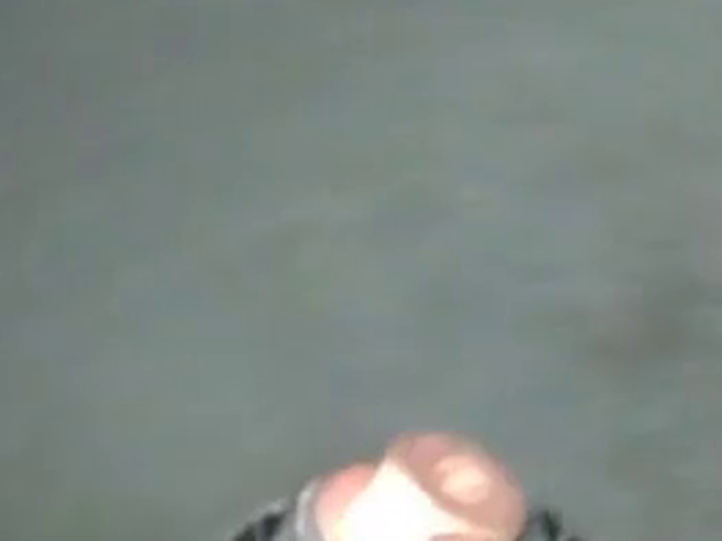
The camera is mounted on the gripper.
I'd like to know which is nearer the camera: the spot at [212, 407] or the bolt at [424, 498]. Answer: bolt at [424, 498]
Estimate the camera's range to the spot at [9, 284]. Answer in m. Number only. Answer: 0.195
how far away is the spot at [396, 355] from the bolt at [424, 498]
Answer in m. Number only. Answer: 0.060
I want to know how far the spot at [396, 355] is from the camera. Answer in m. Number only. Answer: 0.179
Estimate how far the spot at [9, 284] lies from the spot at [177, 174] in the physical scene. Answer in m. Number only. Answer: 0.031
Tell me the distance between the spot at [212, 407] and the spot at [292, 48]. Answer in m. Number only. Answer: 0.054
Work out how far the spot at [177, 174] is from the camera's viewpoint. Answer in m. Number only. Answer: 0.189
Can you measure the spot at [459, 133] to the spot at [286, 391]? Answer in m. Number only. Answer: 0.045
